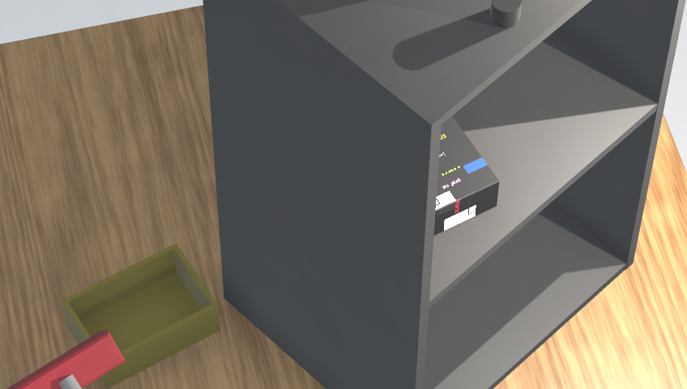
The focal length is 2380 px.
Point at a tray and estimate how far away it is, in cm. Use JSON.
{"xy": [145, 311], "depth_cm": 215.6}
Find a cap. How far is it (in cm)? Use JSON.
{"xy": [505, 12], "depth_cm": 168.4}
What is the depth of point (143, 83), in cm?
230.2
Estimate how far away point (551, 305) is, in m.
2.153
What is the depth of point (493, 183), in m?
1.882
